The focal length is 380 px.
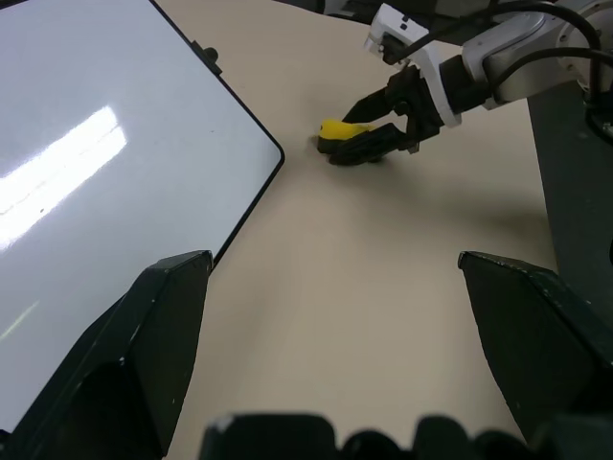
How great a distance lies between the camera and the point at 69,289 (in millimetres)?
208

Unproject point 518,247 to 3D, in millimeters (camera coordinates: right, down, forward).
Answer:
(191, 13, 334)

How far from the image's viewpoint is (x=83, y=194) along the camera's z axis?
228 mm

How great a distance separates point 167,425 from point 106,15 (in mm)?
309

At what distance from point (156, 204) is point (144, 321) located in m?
0.214

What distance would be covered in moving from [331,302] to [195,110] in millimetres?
192

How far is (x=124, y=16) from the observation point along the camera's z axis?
0.285m

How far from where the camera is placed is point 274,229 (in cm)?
31.8

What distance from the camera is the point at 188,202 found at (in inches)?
10.94

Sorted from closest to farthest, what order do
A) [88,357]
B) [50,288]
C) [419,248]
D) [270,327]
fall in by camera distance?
1. [88,357]
2. [50,288]
3. [270,327]
4. [419,248]

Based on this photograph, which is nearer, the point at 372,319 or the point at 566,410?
the point at 566,410

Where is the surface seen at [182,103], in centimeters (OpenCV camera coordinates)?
(-10.1, -10.6, 30.4)

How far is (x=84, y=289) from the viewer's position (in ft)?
0.697

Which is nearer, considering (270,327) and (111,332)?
(111,332)

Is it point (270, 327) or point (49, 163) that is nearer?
point (49, 163)

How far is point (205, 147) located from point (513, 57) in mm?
255

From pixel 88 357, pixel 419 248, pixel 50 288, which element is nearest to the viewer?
pixel 88 357

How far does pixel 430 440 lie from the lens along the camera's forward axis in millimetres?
49

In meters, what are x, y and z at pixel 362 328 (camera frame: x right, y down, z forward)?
(0.040, 0.068, 0.268)

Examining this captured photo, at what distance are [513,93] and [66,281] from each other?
351 millimetres

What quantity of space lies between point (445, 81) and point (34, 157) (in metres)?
0.307

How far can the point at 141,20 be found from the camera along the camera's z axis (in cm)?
29.6

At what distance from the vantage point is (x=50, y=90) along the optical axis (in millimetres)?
232
